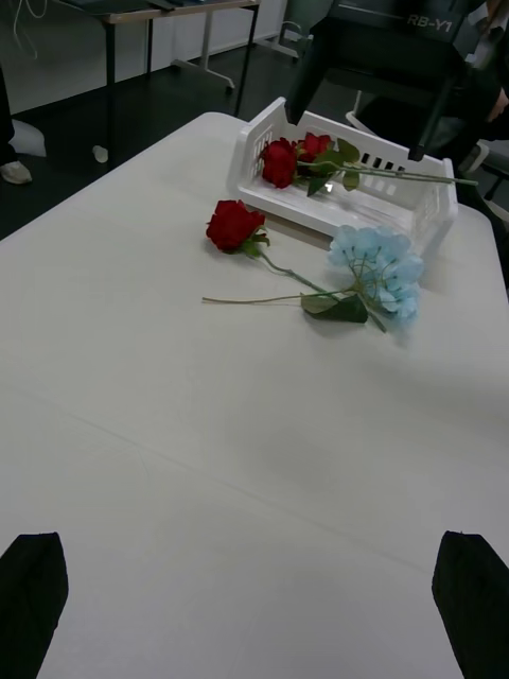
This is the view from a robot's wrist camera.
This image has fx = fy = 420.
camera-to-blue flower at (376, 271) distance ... 61.4 cm.
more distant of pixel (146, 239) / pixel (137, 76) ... Pixel (137, 76).
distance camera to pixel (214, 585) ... 32.6 cm.
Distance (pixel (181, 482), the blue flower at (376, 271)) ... 41.4 cm.
